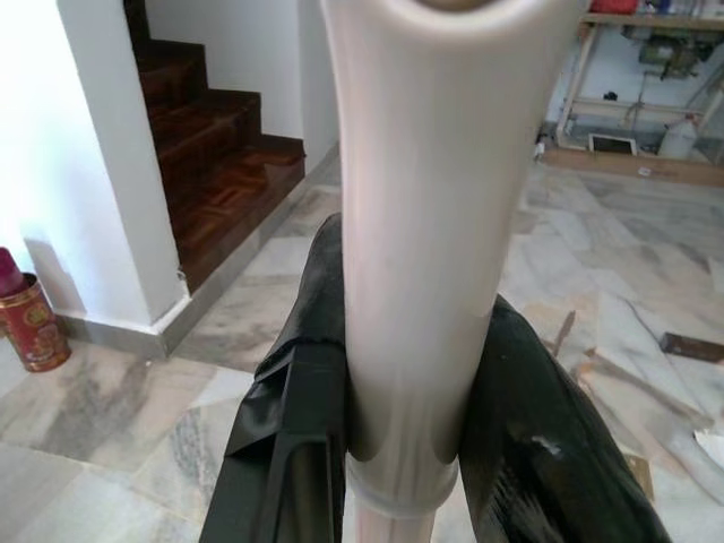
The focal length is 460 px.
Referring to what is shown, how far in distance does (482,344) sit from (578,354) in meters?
1.296

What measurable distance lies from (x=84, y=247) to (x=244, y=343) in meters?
0.436

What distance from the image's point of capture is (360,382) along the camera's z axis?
0.228 ft

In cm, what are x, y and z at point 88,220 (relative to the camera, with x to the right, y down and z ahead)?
(-57.5, -10.6, 94.9)

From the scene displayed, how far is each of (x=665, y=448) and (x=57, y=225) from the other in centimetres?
139.3

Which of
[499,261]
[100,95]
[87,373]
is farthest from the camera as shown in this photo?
[87,373]

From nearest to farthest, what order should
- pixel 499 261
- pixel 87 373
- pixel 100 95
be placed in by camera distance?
1. pixel 499 261
2. pixel 100 95
3. pixel 87 373

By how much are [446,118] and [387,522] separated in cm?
7.7

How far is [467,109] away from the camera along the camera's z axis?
6.0 centimetres

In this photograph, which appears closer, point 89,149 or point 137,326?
point 89,149

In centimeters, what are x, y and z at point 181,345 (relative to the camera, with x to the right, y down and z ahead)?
(-47.9, 19.2, 119.1)

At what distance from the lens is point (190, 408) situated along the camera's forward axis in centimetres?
102.5

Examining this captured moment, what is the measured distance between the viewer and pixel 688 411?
108.1 centimetres

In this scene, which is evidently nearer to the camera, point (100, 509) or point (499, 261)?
point (499, 261)

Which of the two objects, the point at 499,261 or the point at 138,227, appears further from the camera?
the point at 138,227

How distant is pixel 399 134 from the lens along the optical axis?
6.3 centimetres

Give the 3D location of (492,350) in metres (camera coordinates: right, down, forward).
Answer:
(0.020, 0.013, 0.074)

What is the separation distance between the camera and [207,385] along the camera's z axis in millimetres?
1087

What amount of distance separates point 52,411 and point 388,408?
119.9 cm

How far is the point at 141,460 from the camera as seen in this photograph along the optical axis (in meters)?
0.920

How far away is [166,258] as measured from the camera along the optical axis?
1100 mm

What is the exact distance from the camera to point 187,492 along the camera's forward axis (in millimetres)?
871
